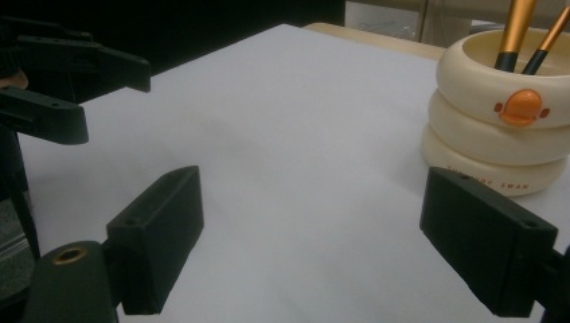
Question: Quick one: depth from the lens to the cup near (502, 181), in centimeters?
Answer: 21cm

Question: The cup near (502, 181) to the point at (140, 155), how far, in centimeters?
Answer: 34cm

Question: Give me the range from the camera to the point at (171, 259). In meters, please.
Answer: 0.07m

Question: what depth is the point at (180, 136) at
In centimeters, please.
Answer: 35cm

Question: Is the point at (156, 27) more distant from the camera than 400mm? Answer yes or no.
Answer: yes

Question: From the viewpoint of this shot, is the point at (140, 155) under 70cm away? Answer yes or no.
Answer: yes

